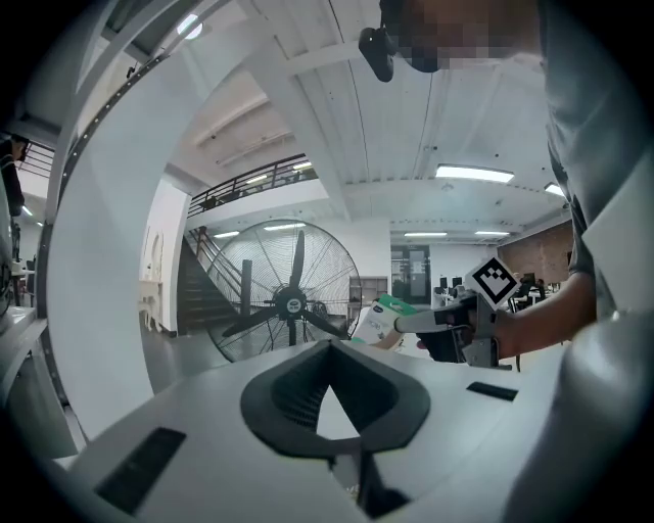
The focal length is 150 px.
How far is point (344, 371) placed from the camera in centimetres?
8.3

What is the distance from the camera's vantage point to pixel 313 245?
75.2cm

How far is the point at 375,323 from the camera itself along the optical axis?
10.00 inches

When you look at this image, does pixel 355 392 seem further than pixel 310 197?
No

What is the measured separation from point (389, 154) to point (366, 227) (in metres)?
1.92

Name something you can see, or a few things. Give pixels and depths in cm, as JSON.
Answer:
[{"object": "package", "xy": [380, 318], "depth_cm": 25.3}]

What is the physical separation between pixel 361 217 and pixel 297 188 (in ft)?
5.45

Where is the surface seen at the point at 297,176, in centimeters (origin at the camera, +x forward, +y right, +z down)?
(307.9, -65.2, -185.4)

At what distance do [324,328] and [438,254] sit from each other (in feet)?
14.46

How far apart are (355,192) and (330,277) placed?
2571 millimetres

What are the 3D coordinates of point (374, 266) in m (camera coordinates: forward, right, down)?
(3.489, 1.086, 0.119)

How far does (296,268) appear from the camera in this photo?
0.71m

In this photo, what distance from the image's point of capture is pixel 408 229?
3.76 metres

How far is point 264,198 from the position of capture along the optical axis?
10.444 ft

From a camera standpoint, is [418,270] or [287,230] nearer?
[287,230]

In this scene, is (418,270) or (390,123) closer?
(390,123)

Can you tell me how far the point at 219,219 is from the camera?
11.570 ft

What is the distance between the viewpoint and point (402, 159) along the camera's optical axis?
1892 mm
